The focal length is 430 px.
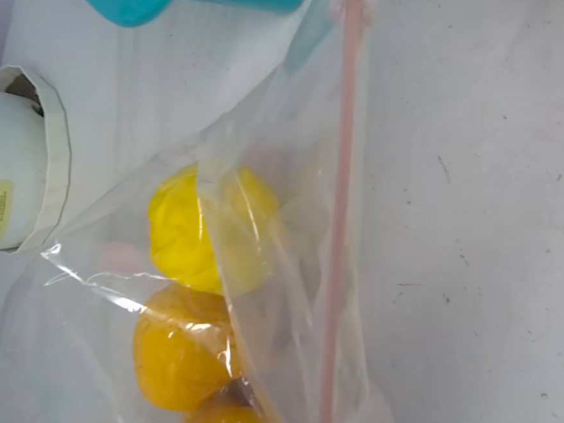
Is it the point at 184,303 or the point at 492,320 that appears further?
the point at 184,303

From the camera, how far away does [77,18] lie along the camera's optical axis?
407mm

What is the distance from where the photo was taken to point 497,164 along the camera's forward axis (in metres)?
0.184

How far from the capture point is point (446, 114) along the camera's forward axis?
19.9 cm

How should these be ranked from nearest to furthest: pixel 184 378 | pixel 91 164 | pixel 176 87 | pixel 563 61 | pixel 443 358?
1. pixel 563 61
2. pixel 443 358
3. pixel 184 378
4. pixel 176 87
5. pixel 91 164

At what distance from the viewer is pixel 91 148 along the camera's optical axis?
0.392 meters

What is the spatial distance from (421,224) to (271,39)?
13.8cm

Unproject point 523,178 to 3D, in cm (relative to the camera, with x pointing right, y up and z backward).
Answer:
(10.5, 1.4, -17.7)

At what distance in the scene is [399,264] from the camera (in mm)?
213

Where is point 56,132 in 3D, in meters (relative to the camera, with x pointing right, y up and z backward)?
(-0.194, 0.065, -0.405)

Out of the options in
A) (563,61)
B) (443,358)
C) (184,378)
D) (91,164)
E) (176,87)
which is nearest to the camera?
(563,61)

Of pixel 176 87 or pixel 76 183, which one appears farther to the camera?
pixel 76 183

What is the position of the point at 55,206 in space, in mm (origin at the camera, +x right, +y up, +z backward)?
(-198, 4, -411)

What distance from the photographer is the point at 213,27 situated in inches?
11.66

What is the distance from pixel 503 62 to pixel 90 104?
0.334 m

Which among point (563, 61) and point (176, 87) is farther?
point (176, 87)

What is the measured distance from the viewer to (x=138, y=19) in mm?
170

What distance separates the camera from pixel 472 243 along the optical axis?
19.1 cm

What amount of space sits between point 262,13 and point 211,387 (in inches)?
8.02

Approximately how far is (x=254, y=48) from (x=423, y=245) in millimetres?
153

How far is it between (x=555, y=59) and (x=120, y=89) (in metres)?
0.312

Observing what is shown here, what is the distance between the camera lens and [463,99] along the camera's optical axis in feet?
0.636

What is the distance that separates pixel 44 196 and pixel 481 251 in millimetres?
362
